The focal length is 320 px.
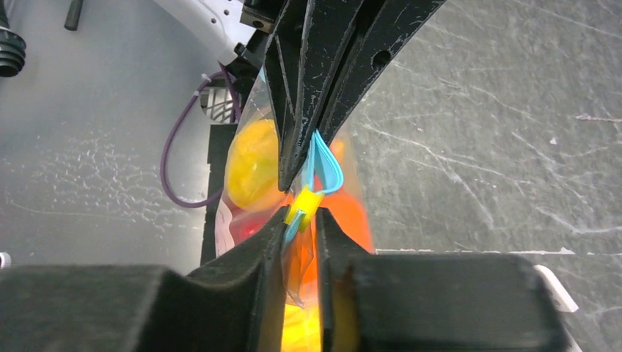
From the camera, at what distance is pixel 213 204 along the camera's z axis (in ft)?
1.547

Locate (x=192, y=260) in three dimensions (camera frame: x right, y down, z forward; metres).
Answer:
(-0.177, 0.122, 0.451)

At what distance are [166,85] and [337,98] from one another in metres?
0.476

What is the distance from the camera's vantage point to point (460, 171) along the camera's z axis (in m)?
0.502

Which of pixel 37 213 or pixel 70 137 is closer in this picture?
pixel 37 213

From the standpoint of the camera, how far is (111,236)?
458 millimetres

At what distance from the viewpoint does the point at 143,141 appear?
19.64 inches

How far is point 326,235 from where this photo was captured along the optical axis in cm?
10.6

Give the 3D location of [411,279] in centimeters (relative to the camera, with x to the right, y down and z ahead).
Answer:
(1.0, 1.1, 3.3)

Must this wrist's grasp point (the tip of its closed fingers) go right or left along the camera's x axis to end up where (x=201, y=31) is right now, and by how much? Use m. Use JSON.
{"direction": "left", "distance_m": 0.130}

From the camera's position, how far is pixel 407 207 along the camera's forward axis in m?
0.484

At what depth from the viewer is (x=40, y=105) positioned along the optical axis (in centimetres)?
51.2

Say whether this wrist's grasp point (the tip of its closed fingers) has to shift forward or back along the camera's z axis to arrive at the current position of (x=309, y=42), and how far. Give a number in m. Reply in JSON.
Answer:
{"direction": "back", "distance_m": 0.021}

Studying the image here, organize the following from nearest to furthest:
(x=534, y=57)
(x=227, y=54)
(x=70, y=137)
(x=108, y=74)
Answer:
(x=227, y=54) < (x=70, y=137) < (x=108, y=74) < (x=534, y=57)

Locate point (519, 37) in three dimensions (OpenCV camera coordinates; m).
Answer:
(0.372, -0.252, 0.577)

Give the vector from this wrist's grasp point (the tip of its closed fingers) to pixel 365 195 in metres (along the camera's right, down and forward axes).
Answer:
(0.080, 0.013, 0.338)

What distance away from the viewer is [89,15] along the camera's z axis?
561 mm

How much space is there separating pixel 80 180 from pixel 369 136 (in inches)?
17.78

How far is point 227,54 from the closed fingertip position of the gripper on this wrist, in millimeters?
300

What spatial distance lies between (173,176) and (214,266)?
1.470 ft

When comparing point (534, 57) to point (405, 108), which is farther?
point (534, 57)

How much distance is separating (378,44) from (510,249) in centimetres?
46.0

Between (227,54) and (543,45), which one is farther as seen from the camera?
(543,45)

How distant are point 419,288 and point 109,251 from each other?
0.529 metres

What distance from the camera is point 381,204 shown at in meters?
0.484

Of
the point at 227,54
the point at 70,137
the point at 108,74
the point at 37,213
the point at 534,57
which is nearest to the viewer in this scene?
the point at 227,54

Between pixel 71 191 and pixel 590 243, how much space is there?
31.03 inches
